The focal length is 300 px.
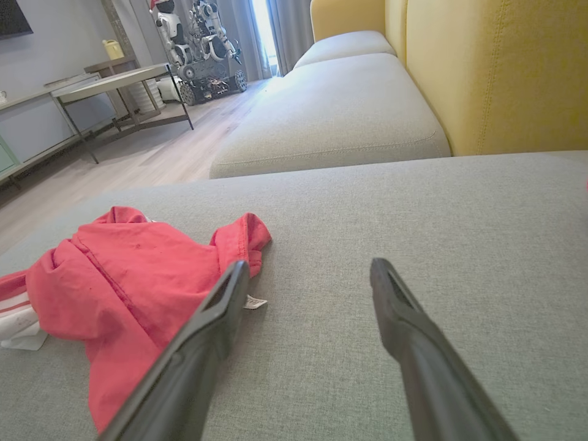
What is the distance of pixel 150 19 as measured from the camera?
3500 mm

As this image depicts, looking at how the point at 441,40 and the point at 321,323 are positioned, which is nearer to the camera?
the point at 321,323

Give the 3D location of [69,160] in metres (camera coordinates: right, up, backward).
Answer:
(-1.790, 0.479, -2.471)

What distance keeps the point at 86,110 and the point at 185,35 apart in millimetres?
1555

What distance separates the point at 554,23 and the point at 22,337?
772mm

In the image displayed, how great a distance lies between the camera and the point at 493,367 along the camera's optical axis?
0.615 feet

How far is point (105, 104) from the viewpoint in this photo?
8.716ft

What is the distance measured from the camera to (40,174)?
7.506ft

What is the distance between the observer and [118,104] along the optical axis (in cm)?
285.7

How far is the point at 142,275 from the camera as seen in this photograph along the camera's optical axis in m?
0.261

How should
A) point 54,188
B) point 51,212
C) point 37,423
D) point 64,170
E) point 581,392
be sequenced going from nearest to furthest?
point 581,392 → point 37,423 → point 51,212 → point 54,188 → point 64,170

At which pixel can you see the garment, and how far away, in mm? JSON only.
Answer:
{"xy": [121, 270], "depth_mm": 269}

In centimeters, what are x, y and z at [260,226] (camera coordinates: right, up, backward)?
(-3.6, -0.7, -32.7)

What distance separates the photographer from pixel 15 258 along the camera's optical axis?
18.73 inches

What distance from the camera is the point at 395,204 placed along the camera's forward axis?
13.87 inches

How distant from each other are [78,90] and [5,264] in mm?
1959

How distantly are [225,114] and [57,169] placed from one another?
1.331m

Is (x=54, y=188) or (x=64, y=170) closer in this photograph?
(x=54, y=188)
